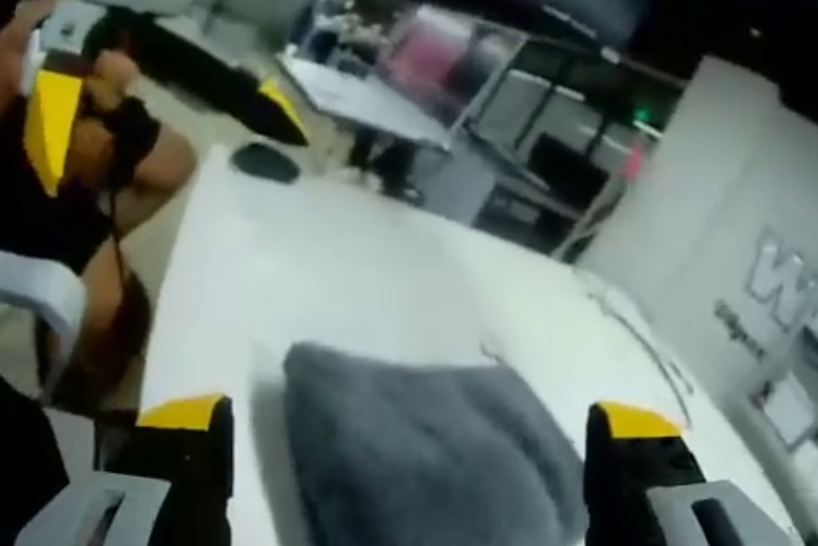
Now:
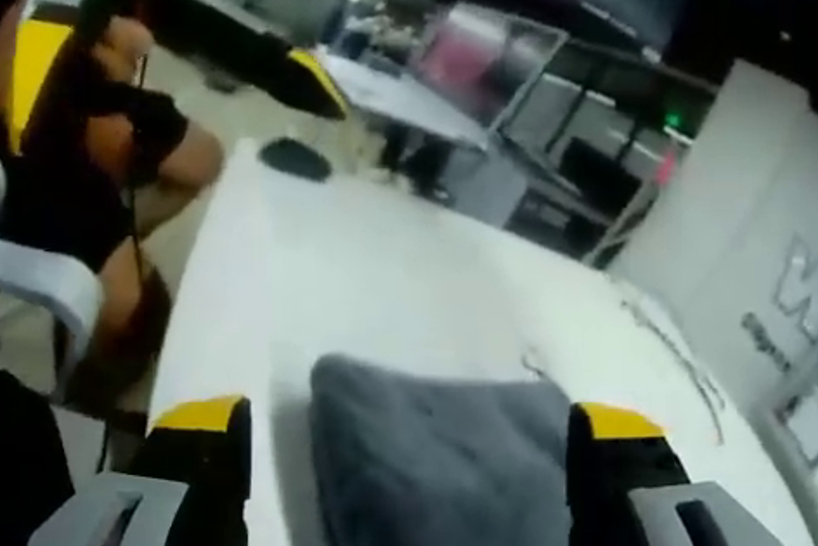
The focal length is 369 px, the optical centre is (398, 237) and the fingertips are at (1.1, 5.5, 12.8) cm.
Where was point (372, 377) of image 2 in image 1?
[341, 362]
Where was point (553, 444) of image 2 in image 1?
[509, 423]
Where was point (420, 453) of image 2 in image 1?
[385, 430]
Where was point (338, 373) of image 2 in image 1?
[310, 359]
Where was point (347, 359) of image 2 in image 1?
[318, 347]
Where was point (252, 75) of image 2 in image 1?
[227, 105]
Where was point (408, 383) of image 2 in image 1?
[374, 369]
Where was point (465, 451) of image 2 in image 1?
[426, 428]
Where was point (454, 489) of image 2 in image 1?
[416, 462]
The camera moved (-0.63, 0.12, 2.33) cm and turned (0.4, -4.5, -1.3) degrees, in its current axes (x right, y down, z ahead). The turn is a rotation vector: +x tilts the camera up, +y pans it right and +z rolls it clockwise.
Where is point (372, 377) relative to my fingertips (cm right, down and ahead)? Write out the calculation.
Same point in image 1: (341, 362)
Lens distortion: small
Corrected for the turn = (341, 362) rotated by (-0.4, 4.5, 1.3) degrees = (367, 363)
Disparity in y = 363 - 377 = -14 px
Pixels from centre = 363 - 237 = 126 px
Depth = (focal length * move down - pixels from centre * move ahead) / disparity = (369 * 0.12 - 126 * 2.33) / (-14) = (44.28 - 293.58) / (-14) = -249.3 / (-14) = 17.8 cm
Right of the camera ~ -1.3 cm
Down from the camera ~ 7.1 cm
Offset = (right, down, depth) - fingertips = (-1.3, 7.1, 17.8) - (1.1, 5.5, 12.8) = (-2.4, 1.6, 5.0) cm
If I closed now, would that point be between the fingertips? no
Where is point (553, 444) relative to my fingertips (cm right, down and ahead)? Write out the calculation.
Same point in image 1: (509, 423)
Lens distortion: too large to triangulate
Estimated depth ~ 19.6 cm
Right of the camera ~ 10.0 cm
Down from the camera ~ 13.4 cm
Offset = (right, down, depth) - fingertips = (10.0, 13.4, 19.6) - (1.1, 5.5, 12.8) = (8.9, 7.9, 6.8) cm
If I closed now, would that point be between the fingertips? no
